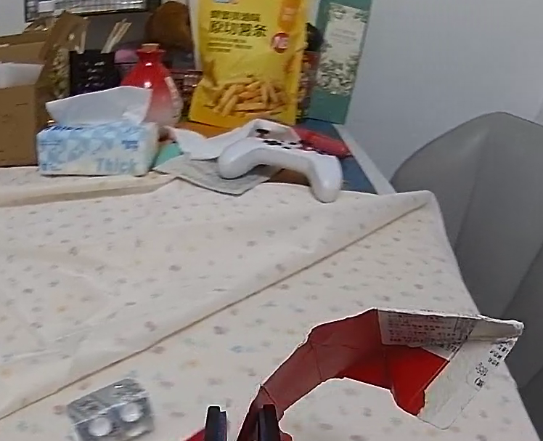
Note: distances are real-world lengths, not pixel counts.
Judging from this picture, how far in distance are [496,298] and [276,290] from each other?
0.41 m

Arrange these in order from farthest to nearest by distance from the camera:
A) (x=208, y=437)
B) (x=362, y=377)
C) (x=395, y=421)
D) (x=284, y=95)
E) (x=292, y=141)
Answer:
(x=284, y=95) > (x=292, y=141) > (x=395, y=421) > (x=362, y=377) > (x=208, y=437)

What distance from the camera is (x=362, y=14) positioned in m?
0.85

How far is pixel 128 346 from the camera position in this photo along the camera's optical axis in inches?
10.58

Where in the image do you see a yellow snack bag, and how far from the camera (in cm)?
[249,49], 73.1 cm

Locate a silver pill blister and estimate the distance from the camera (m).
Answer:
(113,415), 0.196 m

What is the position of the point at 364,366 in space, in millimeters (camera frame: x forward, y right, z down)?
(123, 28, 41)

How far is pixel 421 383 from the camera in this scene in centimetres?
12.0

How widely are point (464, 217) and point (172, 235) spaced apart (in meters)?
0.46

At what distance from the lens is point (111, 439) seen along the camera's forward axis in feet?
0.65

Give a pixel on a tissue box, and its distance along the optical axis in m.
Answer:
[96, 142], 0.496 m

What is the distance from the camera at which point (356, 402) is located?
26.7 cm

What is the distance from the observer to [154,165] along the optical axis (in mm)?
559

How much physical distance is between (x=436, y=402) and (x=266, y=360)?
0.18 meters

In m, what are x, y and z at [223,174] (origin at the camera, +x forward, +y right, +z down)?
(0.553, -0.058, -0.058)

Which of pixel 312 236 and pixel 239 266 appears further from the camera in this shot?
pixel 312 236

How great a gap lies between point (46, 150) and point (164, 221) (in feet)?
0.65

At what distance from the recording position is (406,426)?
0.25m

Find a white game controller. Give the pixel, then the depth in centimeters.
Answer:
(279, 154), 55.7 centimeters

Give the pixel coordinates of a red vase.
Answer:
(160, 89)

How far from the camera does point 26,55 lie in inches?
20.15

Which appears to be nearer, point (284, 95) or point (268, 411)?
point (268, 411)
